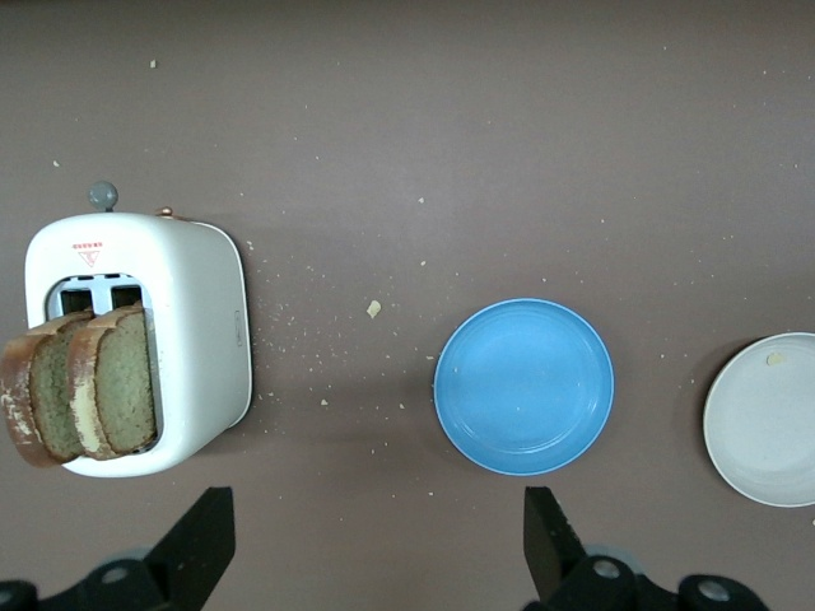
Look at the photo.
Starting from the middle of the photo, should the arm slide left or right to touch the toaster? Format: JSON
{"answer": "left"}

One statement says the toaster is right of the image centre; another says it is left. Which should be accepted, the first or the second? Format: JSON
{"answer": "the second"}

